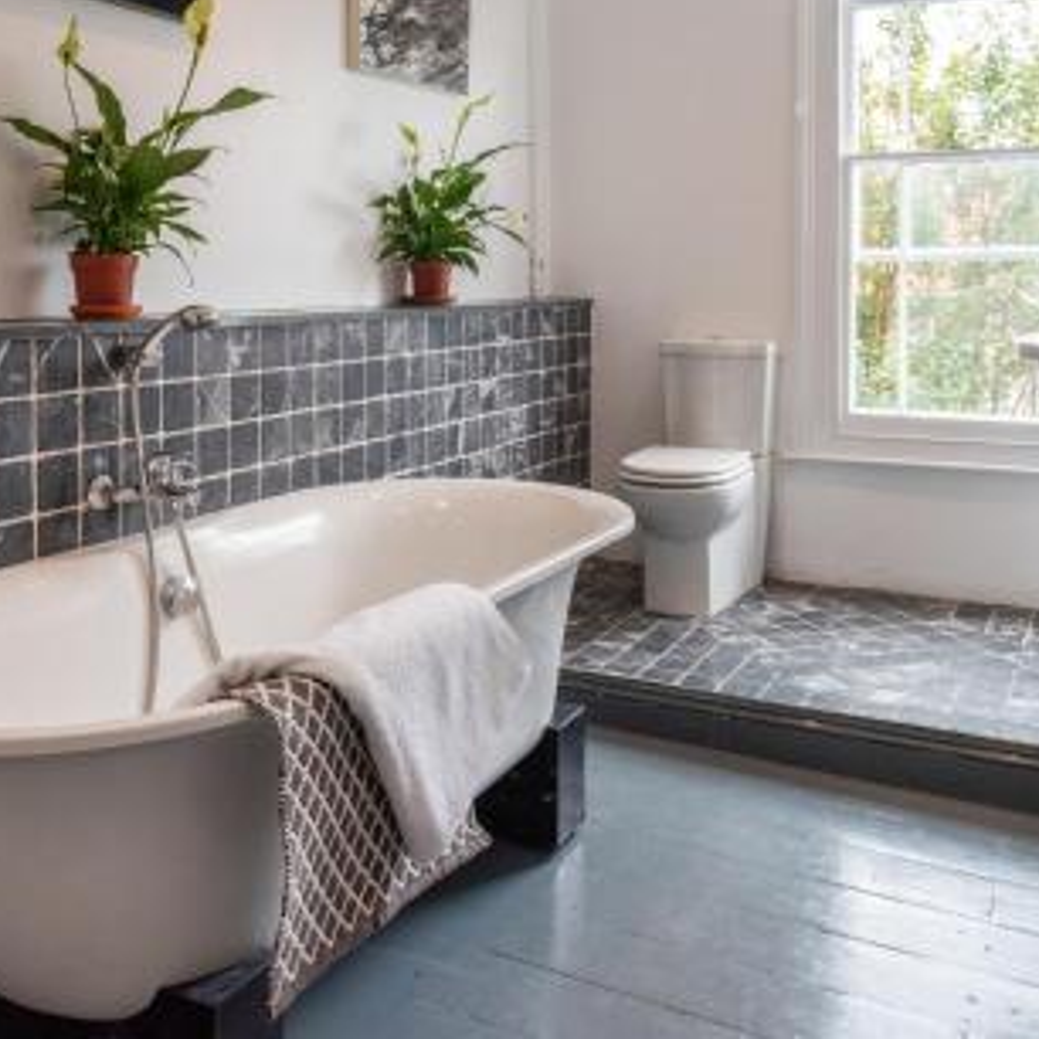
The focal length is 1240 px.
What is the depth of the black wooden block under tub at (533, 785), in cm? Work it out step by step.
Opposite edges: (585, 710), (485, 830)
Actual size ~ 31.2 cm
Apparent size = sqrt((585 - 485)**2 + (830 - 710)**2) = 156 px
Depth = focal length * actual size / apparent size = 1240 * 31.2 / 156 = 248.0 cm
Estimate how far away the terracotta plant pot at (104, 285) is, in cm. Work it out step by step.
Opposite edges: (69, 261), (139, 261)
Actual size ~ 13.4 cm
Apparent size = 139 - 69 = 70 px
Depth = focal length * actual size / apparent size = 1240 * 13.4 / 70 = 237.4 cm
